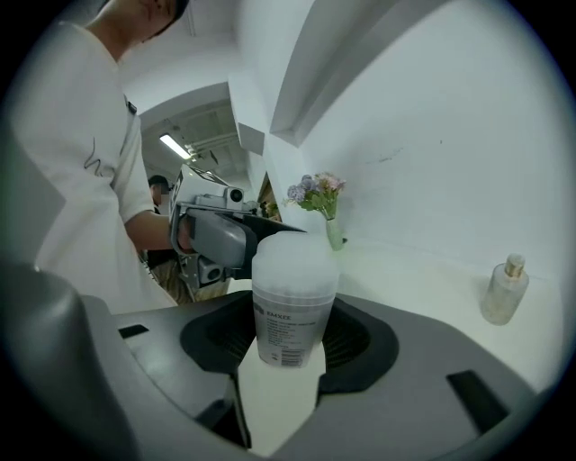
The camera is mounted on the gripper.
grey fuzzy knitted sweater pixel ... Not visible
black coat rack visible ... No
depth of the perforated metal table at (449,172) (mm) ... Not in this picture
